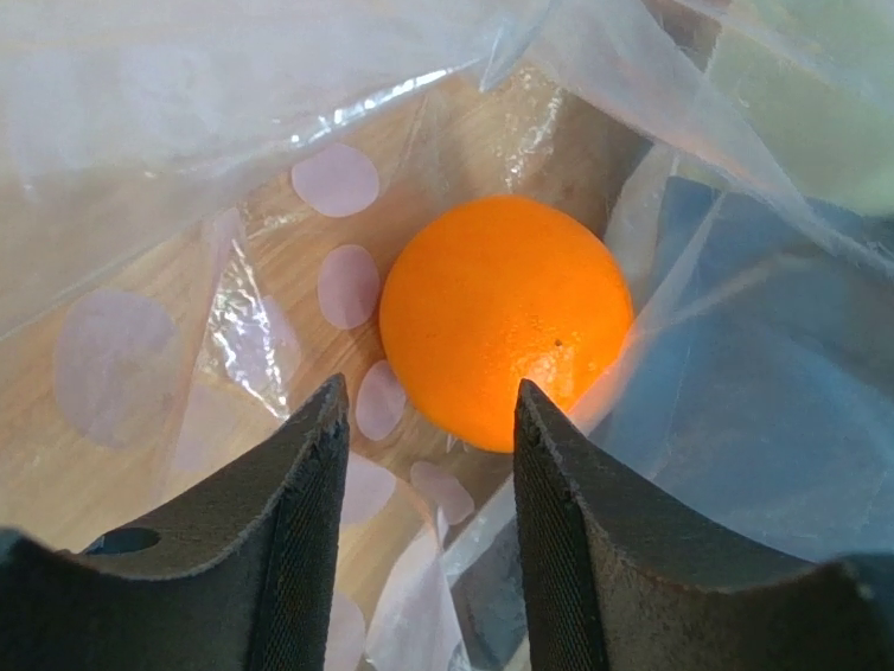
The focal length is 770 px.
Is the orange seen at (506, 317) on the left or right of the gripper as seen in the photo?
right

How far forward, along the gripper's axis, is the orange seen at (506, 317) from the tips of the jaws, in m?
about 0.052 metres

